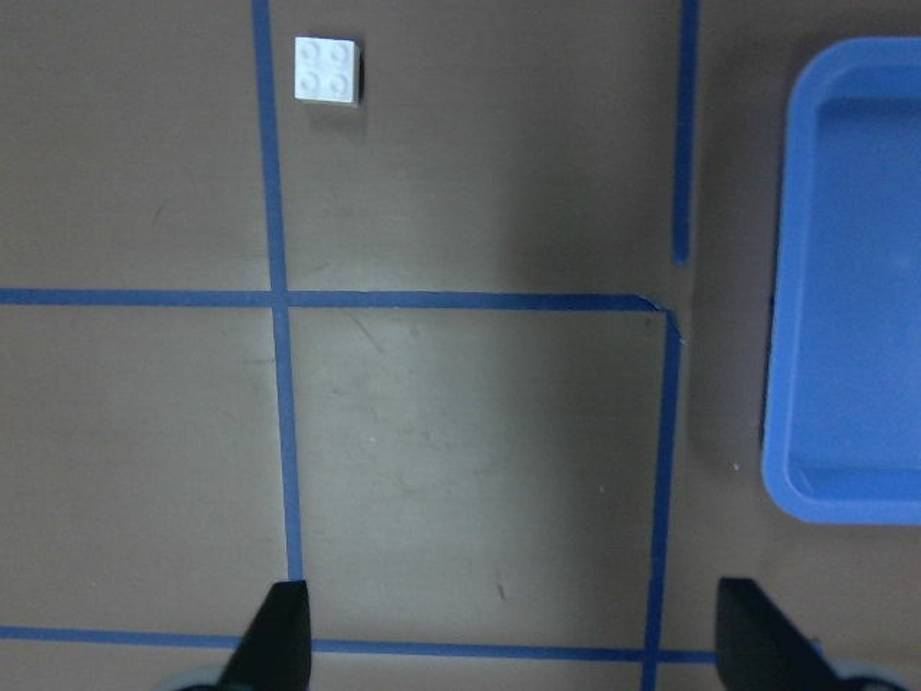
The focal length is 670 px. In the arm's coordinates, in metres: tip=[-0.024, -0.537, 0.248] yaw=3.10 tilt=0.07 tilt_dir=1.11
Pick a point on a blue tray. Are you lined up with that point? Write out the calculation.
Blue tray: at (842, 425)
Spot straight below the gripper: (498, 366)
Offset right in the image ≈ 0.214 m
Offset up in the image ≈ -0.040 m
Image right, in the arm's axes = (cos(yaw), sin(yaw)) = (cos(3.10), sin(3.10)) = (-0.999, 0.042)
Image up, in the arm's axes = (-sin(yaw), cos(yaw)) = (-0.042, -0.999)
Move = offset right · image right + offset up · image up = 0.214 · (-0.999, 0.042) + (-0.040) · (-0.042, -0.999) = (-0.212, 0.049) m
Goal = tip + move = (-0.024, -0.537) + (-0.212, 0.049) = (-0.236, -0.488) m
Distance to move = √((-0.212)² + 0.049²) = 0.218 m
Lined up (within 0.02 m)? 0.218 ≥ 0.02, so no
